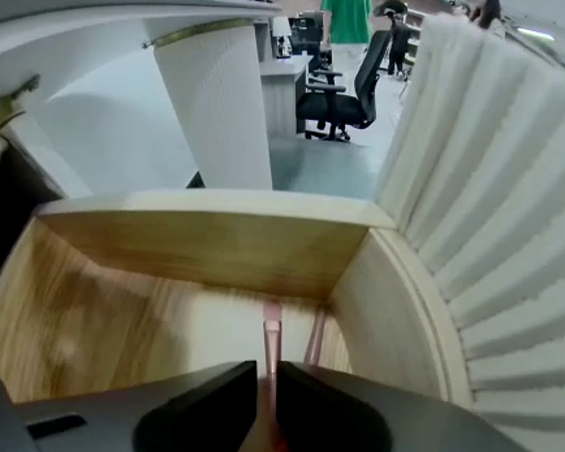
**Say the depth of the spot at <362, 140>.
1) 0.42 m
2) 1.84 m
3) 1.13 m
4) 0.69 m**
2)

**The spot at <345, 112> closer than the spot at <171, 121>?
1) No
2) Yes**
1)

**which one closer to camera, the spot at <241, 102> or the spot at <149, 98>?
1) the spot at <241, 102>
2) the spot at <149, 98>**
1)

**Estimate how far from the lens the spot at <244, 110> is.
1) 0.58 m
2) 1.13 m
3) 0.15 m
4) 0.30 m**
1)

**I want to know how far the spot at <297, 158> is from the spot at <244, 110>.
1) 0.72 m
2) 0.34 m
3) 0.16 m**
1)

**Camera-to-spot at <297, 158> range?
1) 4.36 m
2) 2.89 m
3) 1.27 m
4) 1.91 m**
3)

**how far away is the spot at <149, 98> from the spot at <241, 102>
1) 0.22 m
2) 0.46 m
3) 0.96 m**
2)

